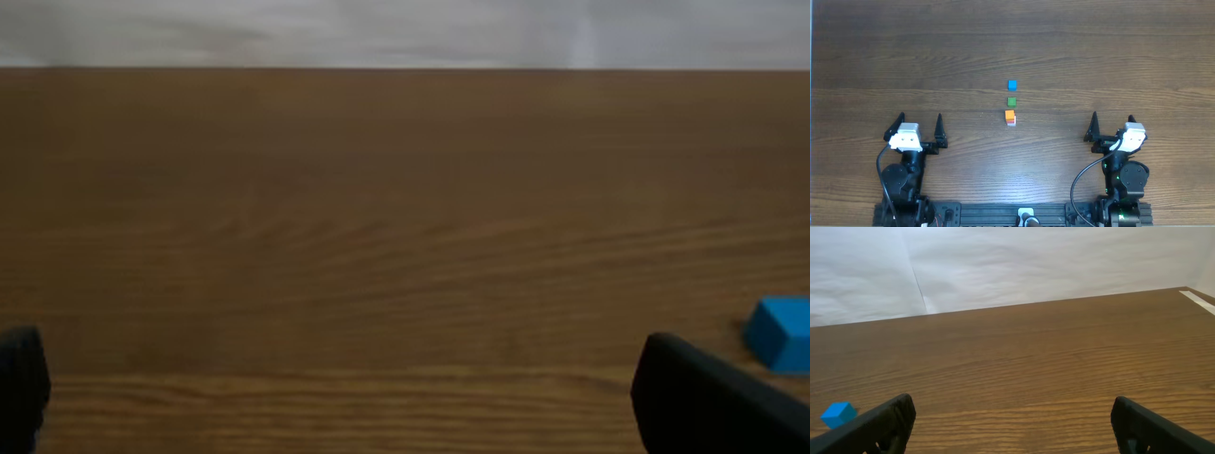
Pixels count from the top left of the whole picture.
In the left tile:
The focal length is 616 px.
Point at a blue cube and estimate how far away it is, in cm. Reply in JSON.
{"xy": [792, 333], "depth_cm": 29.9}
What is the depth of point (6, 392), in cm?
8.9
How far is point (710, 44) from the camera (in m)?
0.637
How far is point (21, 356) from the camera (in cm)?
9.3
